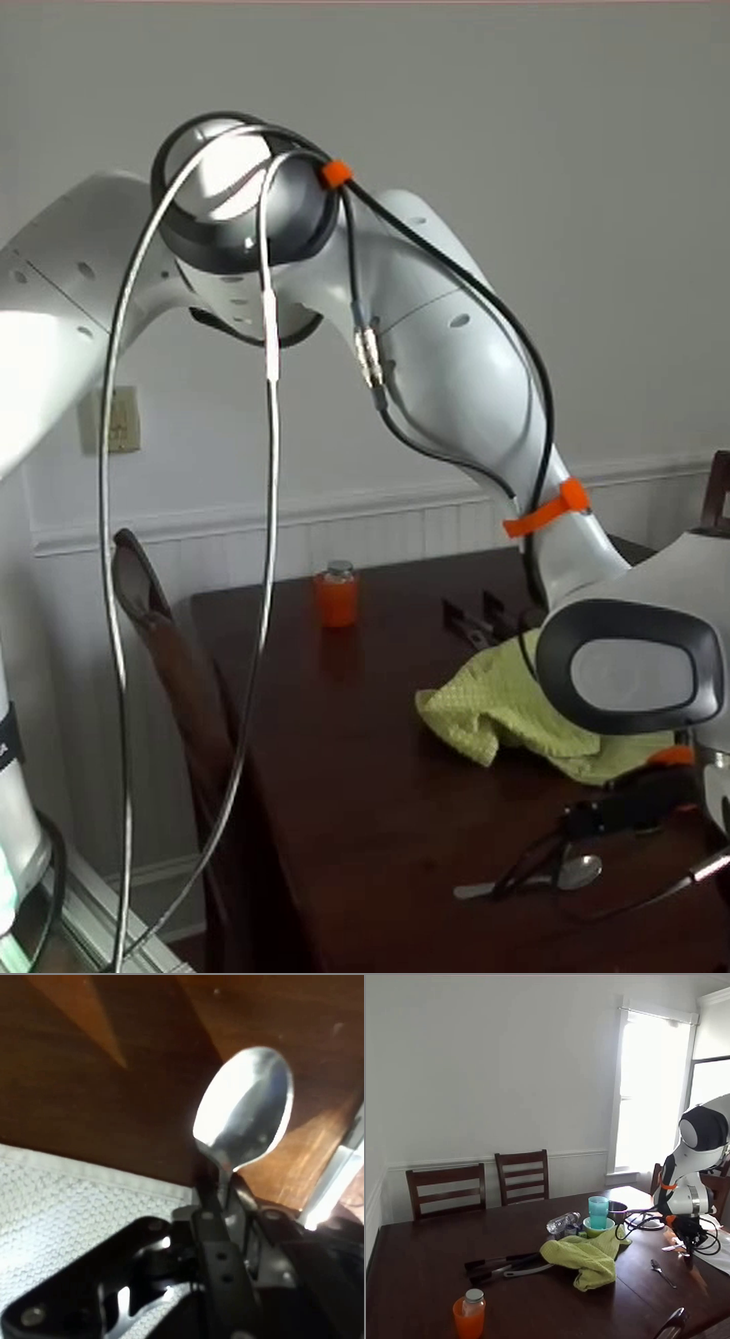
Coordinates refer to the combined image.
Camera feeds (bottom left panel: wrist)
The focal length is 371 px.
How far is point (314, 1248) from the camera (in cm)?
10.1
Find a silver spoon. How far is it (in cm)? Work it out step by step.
Pixel: (246, 1106)
Opposite edges: (205, 1092), (273, 1149)
Span in pixels = √((273 − 205)² + (1149 − 1092)²) = 89 px
True span ≈ 3.4 cm
Depth = focal length × true span / span in pixels = 371 × 3.4 / 89 = 14.2 cm
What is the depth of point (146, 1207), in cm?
17.8
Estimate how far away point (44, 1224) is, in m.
0.18
